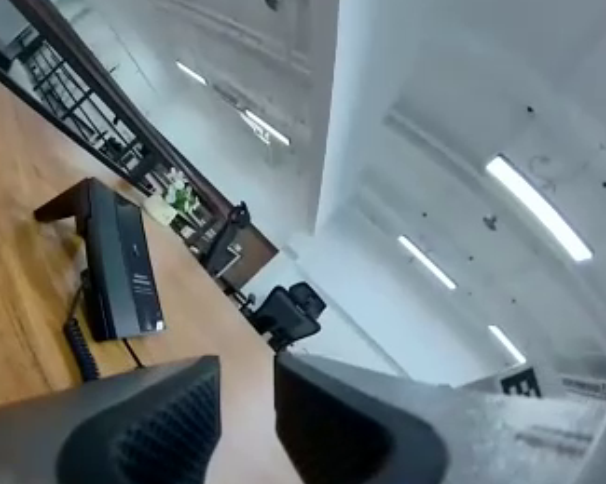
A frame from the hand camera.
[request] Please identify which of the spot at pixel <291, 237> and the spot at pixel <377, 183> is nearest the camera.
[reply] The spot at pixel <377, 183>
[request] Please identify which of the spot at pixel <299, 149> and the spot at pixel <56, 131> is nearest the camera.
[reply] The spot at pixel <56, 131>
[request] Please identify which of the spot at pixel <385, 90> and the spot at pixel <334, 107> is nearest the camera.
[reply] The spot at pixel <334, 107>
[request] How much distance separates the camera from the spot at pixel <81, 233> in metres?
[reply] 0.25 meters
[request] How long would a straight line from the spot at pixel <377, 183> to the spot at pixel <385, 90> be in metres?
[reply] 1.97 meters
